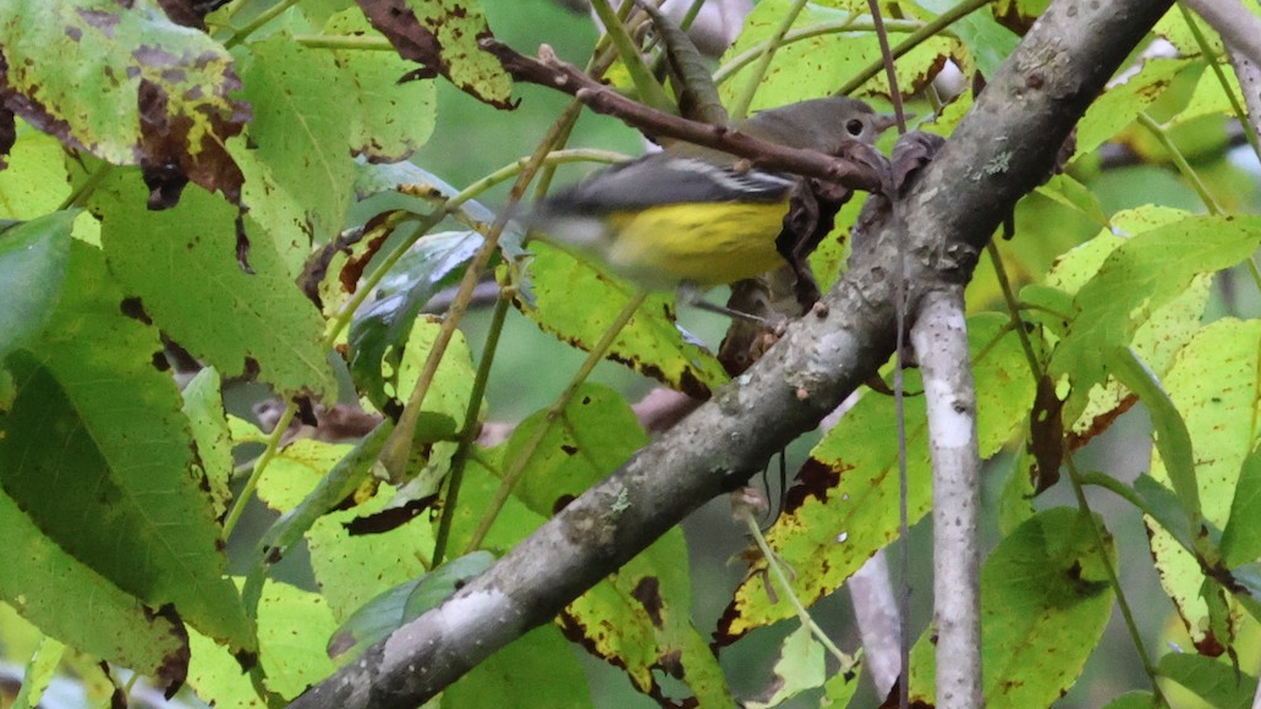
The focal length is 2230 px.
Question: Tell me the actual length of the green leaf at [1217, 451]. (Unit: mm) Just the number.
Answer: 91

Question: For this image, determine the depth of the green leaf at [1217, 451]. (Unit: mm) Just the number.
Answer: 629

